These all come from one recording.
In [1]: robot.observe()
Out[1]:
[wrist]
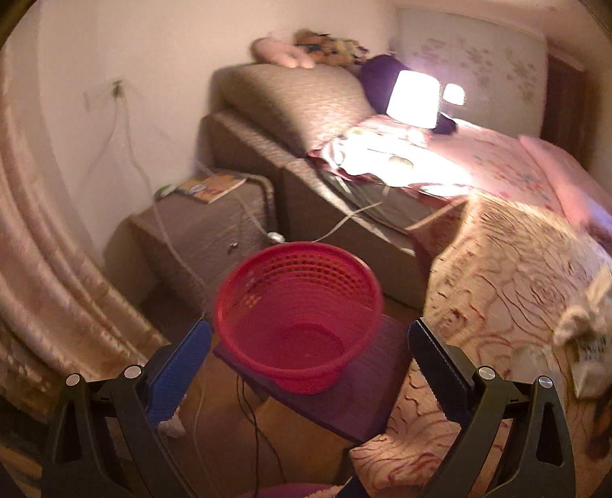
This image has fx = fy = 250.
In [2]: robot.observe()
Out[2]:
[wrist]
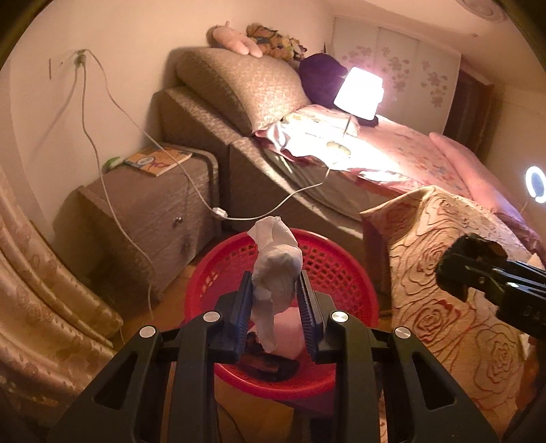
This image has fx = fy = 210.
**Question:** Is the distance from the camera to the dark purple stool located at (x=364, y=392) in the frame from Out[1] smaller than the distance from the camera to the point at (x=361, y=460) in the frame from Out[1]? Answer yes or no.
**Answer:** No

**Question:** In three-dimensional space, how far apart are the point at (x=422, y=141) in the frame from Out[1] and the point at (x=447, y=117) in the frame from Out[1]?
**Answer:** Around 901 millimeters, point to point.

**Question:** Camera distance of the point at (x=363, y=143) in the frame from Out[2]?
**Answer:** I'd estimate 916 millimeters.

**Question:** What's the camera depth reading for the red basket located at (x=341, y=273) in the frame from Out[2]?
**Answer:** It's roughly 262 millimeters from the lens.

